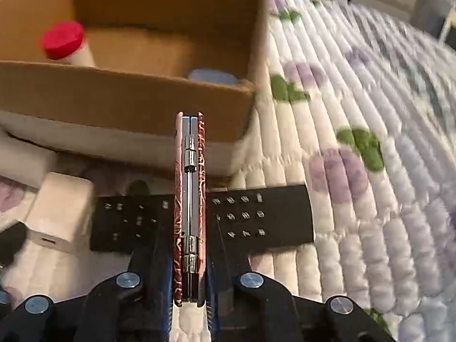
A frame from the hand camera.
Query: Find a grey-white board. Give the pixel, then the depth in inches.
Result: I'd need a view that shows the grey-white board, and this one doesn't.
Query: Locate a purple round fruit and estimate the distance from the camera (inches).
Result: I don't see any purple round fruit in this image.
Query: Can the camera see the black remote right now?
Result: yes
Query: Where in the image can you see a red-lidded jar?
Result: (66, 44)
